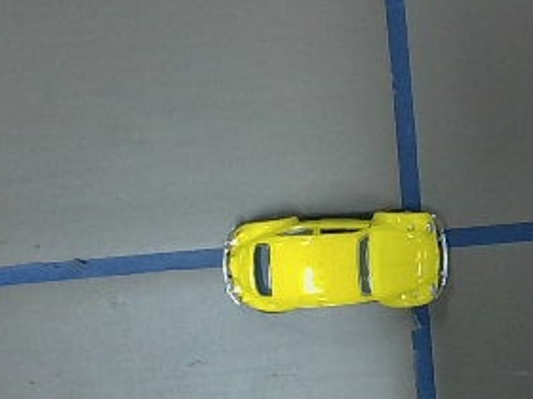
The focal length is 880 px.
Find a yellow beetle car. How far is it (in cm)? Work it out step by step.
Pixel: (288, 263)
Endpoints: (223, 264), (446, 257)
Apparent size = sqrt((446 - 223)**2 + (264 - 257)**2) = 223 px
Actual size ~ 11.1 cm
Distance = focal length * actual size / apparent size = 880 * 11.1 / 223 = 43.8 cm
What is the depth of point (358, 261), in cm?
42.3
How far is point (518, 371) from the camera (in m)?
0.456
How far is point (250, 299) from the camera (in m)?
0.437
